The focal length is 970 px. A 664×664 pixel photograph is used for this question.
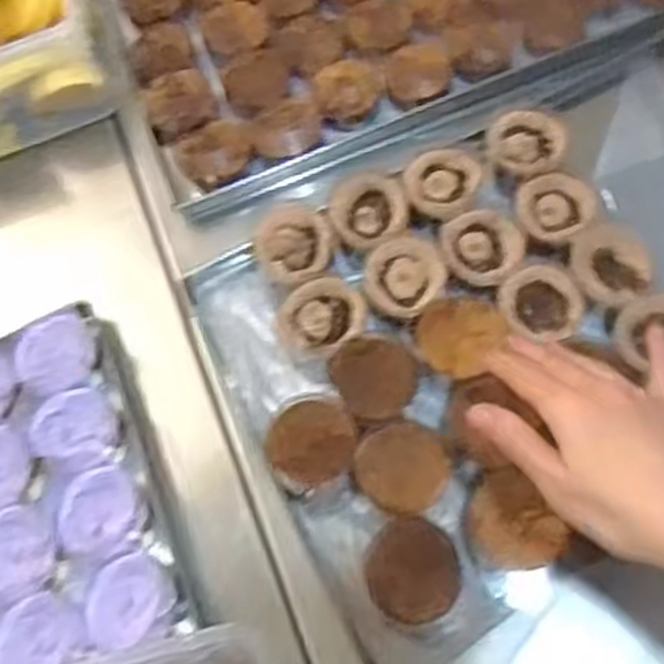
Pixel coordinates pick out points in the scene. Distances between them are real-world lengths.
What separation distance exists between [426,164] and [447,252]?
0.236 feet

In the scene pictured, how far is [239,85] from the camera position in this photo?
78.1cm

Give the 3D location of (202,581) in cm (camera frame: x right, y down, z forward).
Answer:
(-8.0, 15.4, 65.2)

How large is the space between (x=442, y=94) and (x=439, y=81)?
0.011 meters

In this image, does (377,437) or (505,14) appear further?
(505,14)

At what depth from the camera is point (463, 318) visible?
63.8 centimetres

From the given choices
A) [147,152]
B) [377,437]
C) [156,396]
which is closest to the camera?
[377,437]

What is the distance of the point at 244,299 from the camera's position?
70.8 centimetres

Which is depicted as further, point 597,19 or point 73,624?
point 597,19

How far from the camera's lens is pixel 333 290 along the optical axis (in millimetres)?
671

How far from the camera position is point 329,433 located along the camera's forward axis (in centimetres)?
62.5

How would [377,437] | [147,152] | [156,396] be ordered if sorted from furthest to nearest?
[147,152] > [156,396] > [377,437]

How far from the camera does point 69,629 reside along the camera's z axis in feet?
2.068

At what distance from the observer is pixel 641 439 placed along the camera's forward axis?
1.425 ft

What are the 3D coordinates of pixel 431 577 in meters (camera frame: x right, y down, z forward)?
(0.059, 0.139, 0.583)

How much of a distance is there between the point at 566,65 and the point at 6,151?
0.467 m

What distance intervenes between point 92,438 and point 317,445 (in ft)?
0.505

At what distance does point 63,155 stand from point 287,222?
0.748ft

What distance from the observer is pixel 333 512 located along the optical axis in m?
0.656

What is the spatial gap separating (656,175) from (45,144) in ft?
1.616

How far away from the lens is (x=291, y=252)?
684 mm

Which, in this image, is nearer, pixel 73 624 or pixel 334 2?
pixel 73 624

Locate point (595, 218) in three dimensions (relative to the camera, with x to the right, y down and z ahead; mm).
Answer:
(188, -80, 670)
